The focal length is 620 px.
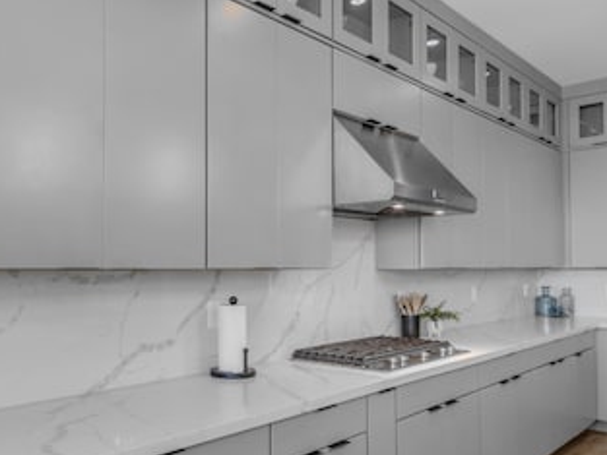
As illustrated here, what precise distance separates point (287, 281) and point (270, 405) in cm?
105

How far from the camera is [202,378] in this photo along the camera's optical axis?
2.36 meters

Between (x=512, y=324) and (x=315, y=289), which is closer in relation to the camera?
(x=315, y=289)

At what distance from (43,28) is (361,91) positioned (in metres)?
1.68

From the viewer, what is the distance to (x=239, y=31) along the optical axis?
2.29 meters

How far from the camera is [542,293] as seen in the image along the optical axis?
5.79m

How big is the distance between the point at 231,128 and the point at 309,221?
567 millimetres

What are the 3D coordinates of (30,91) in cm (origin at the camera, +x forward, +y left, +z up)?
(156, 73, 37)

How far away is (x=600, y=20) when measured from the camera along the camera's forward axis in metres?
4.13

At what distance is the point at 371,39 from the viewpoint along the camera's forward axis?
3.08m

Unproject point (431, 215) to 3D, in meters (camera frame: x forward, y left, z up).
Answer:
(3.61, -0.68, 0.06)

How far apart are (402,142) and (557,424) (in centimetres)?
230

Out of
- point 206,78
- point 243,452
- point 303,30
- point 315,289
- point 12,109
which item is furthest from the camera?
point 315,289

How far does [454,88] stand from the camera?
3816mm

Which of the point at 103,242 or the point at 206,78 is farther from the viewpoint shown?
the point at 206,78

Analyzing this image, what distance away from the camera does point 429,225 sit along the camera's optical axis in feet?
11.9

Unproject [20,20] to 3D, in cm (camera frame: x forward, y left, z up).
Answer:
(155, 75, 55)

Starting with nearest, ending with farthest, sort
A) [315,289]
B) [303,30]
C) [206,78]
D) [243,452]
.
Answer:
[243,452] < [206,78] < [303,30] < [315,289]

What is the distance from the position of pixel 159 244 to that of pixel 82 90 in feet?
1.75

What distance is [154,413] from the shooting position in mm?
1793

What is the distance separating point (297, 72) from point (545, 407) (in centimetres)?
278

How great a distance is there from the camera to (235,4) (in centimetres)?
228

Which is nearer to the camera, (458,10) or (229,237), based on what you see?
(229,237)
